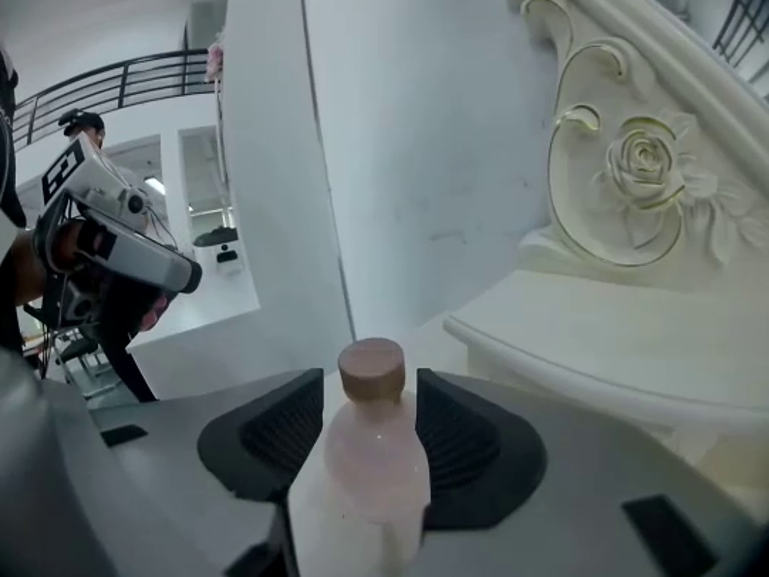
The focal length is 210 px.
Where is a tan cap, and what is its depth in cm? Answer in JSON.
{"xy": [373, 371], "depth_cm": 8.6}
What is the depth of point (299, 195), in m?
0.54
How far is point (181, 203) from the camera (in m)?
1.98
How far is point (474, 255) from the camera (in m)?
0.27
